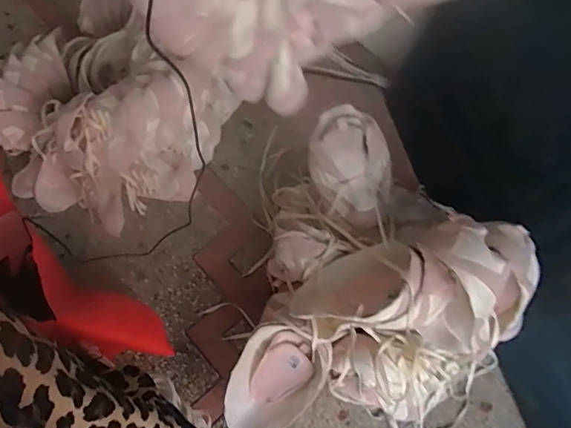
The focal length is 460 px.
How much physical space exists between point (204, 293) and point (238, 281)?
0.086 m

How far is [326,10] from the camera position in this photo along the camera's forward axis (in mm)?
672

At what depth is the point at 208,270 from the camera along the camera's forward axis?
1.057 meters

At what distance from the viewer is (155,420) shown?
363 millimetres

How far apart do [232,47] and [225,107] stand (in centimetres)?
50.6

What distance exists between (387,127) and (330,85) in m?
0.210

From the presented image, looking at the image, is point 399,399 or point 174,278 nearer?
point 399,399

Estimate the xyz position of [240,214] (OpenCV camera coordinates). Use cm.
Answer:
(-11.6, 0.4, 115.7)

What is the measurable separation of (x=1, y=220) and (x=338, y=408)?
0.782m

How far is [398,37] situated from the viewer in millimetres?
1278

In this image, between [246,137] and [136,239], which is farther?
[246,137]

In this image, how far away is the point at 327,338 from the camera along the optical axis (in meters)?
0.837

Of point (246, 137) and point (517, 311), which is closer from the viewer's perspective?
point (517, 311)

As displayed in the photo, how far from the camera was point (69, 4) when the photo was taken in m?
1.368

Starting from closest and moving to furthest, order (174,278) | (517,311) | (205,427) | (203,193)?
(205,427) → (517,311) → (174,278) → (203,193)

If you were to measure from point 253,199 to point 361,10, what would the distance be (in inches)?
23.51

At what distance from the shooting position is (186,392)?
0.936 metres

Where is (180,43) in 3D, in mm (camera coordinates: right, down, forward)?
(-138, -218, 600)

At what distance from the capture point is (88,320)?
676 millimetres

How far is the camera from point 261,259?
1.102 m

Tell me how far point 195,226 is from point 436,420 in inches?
27.13

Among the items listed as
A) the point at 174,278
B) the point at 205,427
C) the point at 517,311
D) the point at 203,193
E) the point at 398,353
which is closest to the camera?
the point at 205,427

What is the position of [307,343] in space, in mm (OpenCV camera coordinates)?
(37, 248, 881)
